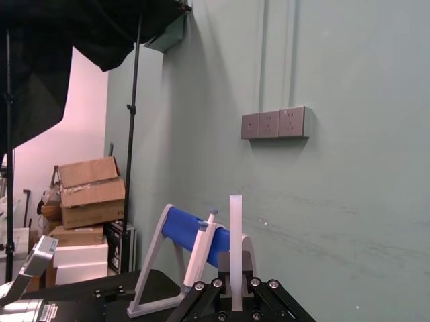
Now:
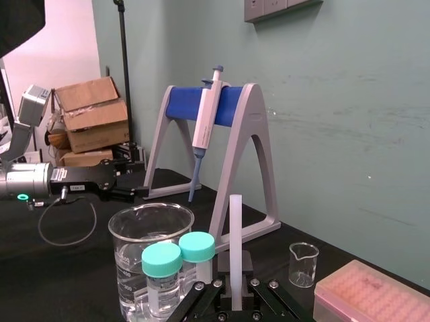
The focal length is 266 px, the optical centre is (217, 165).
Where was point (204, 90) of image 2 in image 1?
[199, 232]
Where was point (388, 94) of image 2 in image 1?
[369, 230]
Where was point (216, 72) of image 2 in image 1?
[211, 215]
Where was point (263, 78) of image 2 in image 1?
[255, 188]
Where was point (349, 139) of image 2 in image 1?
[336, 264]
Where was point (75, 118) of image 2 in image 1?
[72, 195]
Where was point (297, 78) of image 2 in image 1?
[287, 196]
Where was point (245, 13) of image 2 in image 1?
[242, 132]
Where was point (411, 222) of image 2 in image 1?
out of view
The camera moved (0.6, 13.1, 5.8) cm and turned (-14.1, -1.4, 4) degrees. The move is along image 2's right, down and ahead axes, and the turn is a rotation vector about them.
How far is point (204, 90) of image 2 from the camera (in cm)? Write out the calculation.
In image 1: (199, 232)
Lens distortion: small
With the camera's turn undone = (199, 232) rotated by (14.1, 1.4, -4) degrees = (208, 166)
Parallax in y = 166 - 90 = 76 px
Pixels from centre = 166 - 165 = 1 px
Depth = (focal length × move down - pixels from centre × move ahead) / parallax = (266 × 13.1 - 1 × 5.8) / 76 = (3484.6 - 5.8) / 76 = 3478.8 / 76 = 45.8 cm
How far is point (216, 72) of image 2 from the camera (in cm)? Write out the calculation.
In image 1: (211, 215)
Lens distortion: small
With the camera's turn undone = (211, 215) rotated by (14.1, 1.4, -4) degrees = (219, 149)
Parallax in y = 149 - 72 = 77 px
Pixels from centre = 149 - 165 = -16 px
Depth = (focal length × move down - pixels from centre × move ahead) / parallax = (266 × 13.1 - (-16) × 5.8) / 77 = (3484.6 - (-92.8)) / 77 = 3577.4 / 77 = 46.5 cm
